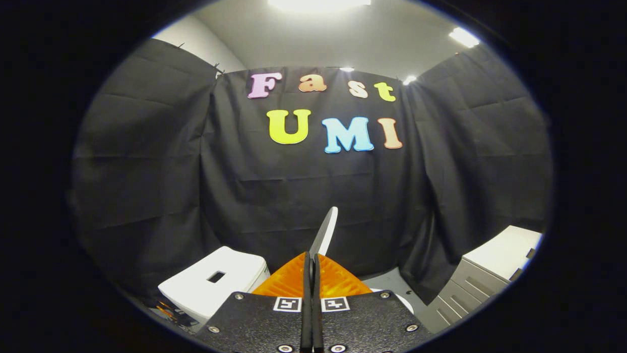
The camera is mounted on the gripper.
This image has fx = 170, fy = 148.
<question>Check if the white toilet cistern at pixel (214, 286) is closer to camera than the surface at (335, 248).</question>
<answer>Yes</answer>
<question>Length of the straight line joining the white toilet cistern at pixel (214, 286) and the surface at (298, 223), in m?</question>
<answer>About 0.843 m</answer>
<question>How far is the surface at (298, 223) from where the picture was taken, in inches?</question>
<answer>About 43.1 in</answer>
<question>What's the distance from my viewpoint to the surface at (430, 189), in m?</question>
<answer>About 1.023 m</answer>
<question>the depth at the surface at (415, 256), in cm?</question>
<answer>About 98.7 cm</answer>
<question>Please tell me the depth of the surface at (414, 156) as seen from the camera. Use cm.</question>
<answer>About 119.9 cm</answer>
